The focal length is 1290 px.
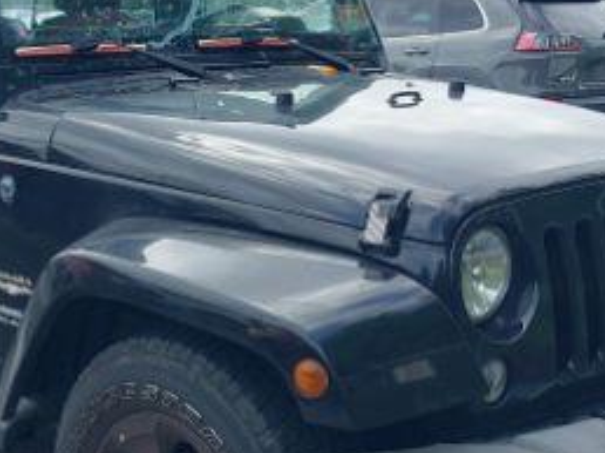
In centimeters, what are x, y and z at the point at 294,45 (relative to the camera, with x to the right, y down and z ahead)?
(-3, -60, 436)

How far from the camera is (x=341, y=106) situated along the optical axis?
12.0 ft

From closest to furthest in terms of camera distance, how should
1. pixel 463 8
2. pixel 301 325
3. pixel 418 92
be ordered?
1. pixel 301 325
2. pixel 418 92
3. pixel 463 8

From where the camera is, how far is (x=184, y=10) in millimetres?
4079

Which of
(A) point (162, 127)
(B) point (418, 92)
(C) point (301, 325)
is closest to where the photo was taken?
(C) point (301, 325)

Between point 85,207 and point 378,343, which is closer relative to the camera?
point 378,343

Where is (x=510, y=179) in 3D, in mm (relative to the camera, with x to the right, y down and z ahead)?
(474, -107, 3039)

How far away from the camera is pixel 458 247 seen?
9.35ft

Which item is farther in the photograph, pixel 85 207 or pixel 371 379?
pixel 85 207

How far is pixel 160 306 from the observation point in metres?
2.88

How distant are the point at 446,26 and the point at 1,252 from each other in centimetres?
834

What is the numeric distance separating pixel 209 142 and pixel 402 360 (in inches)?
33.4

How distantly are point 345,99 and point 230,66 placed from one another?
475 millimetres

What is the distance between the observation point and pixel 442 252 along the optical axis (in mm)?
2821

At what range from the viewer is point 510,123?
3.62 m

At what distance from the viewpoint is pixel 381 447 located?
288cm

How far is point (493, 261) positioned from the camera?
9.70 feet

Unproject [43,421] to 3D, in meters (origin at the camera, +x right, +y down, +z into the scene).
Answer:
(-0.71, 0.53, 3.45)

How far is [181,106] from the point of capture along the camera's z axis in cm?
356

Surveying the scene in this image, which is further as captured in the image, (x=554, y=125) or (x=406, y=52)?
(x=406, y=52)

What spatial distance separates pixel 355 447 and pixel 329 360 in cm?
32

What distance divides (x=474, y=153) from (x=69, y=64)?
1.27m

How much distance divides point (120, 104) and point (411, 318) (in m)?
1.25
